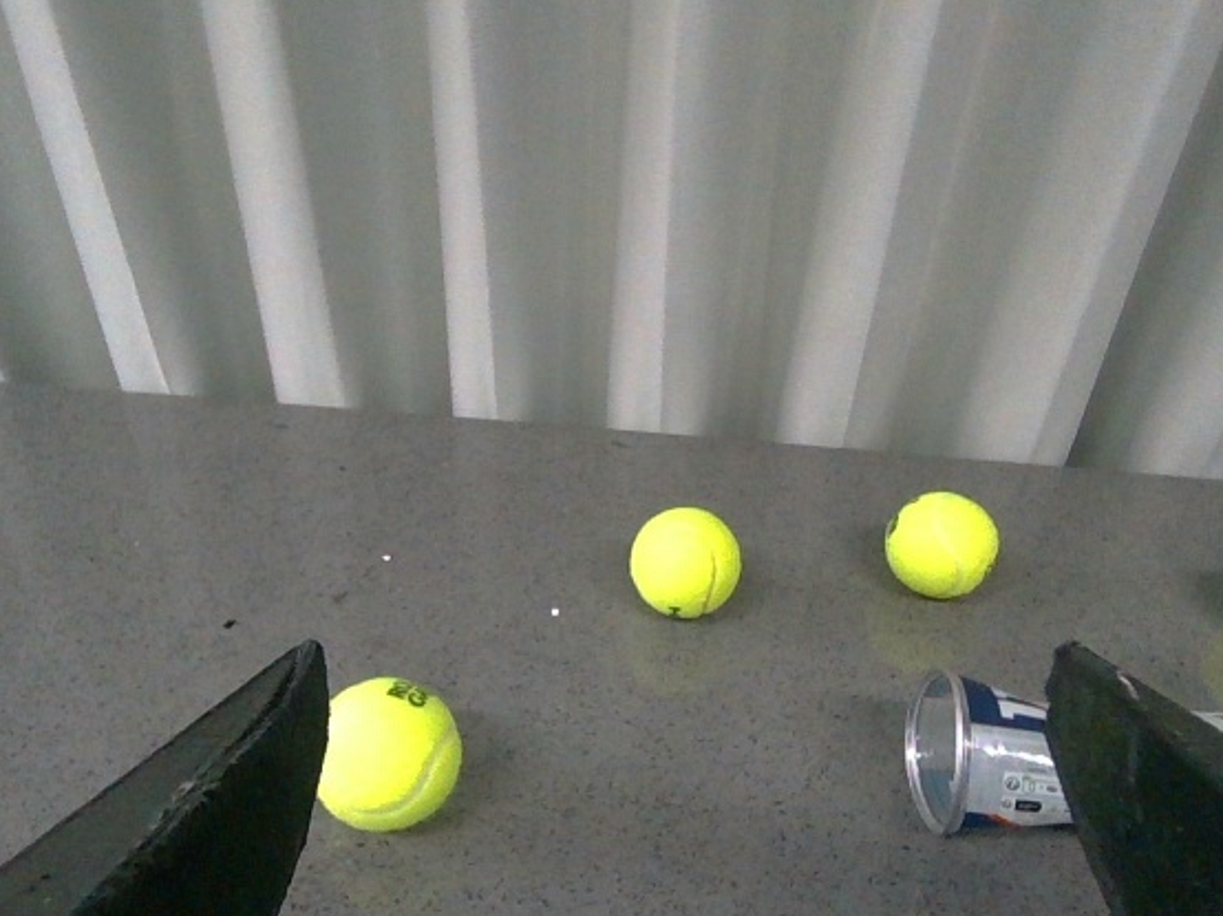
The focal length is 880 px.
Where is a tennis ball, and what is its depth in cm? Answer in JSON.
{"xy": [391, 760], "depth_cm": 37.7}
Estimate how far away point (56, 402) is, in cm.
75.5
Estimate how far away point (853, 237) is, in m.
0.660
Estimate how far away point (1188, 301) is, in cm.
67.9
